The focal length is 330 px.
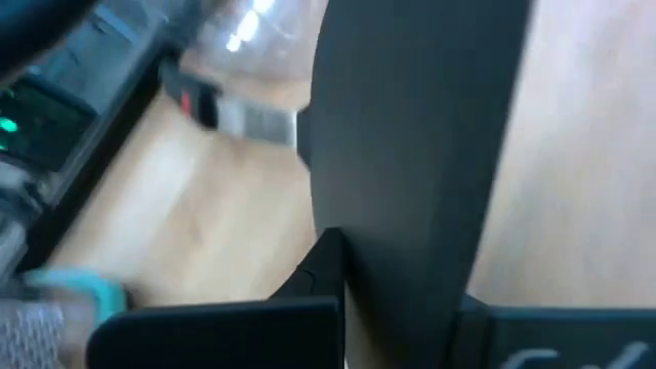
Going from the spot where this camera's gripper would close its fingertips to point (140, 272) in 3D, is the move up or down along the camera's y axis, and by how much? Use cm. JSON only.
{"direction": "down", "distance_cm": 2.8}

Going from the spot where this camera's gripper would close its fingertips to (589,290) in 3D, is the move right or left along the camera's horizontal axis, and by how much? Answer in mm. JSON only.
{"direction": "right", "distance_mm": 68}

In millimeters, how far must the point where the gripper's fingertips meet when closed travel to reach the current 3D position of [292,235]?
50

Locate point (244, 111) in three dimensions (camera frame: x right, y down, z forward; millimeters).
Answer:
(-48, -43, 185)

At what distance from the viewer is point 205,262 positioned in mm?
166

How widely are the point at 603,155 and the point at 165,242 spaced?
202mm

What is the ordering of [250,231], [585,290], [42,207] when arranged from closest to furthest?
[585,290]
[250,231]
[42,207]

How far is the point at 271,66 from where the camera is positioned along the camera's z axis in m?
0.20

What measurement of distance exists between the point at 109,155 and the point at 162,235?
10.3 cm

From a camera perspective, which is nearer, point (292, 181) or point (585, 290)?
point (585, 290)

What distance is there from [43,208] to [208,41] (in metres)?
0.17

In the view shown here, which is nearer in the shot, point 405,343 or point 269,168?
point 405,343

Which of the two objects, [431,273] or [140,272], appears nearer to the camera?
[431,273]

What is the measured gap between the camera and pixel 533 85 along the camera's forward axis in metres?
0.13

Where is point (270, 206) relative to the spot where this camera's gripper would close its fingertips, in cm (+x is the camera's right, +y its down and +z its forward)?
(-3.9, -1.0, 5.3)

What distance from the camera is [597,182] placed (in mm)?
108

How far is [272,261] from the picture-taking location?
0.15m

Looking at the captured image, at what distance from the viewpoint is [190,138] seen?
0.687 ft

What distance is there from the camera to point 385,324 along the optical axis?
7.3 cm

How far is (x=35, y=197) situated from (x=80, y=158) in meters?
0.04

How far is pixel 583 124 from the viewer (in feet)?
0.38

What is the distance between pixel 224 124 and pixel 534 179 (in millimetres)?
155

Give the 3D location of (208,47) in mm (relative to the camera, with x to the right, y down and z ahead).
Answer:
(-88, -102, 239)

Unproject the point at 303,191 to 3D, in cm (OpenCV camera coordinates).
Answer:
(-1.2, 0.2, 15.7)

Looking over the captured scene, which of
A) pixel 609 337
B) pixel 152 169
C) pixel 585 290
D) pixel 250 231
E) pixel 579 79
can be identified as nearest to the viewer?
pixel 609 337

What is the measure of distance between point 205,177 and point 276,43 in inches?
3.72

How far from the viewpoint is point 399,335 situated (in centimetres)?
6.6
